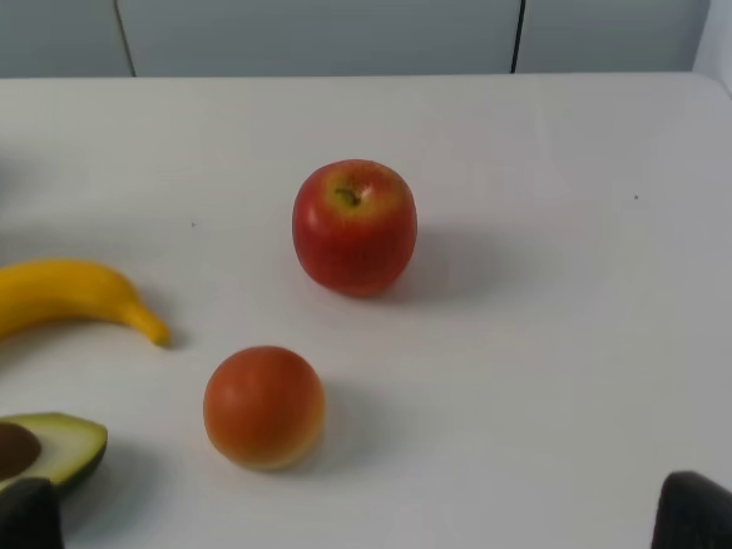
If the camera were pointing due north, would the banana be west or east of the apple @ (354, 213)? west
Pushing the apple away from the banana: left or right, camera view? right
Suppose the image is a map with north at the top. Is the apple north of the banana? yes
